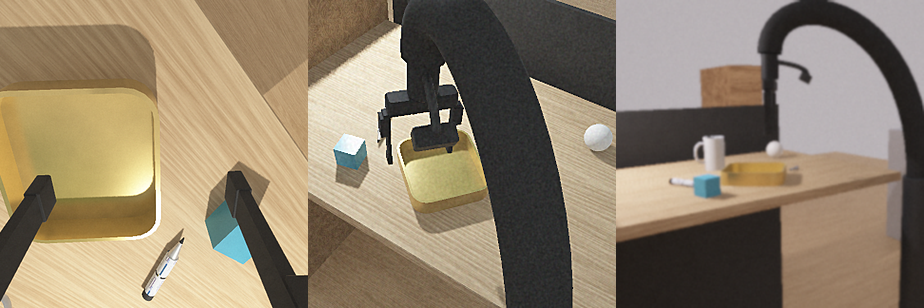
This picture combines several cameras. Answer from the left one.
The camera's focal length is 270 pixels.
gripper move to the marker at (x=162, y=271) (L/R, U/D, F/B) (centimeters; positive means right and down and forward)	(+2.2, +24.0, +13.6)
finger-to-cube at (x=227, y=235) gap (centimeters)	20.0
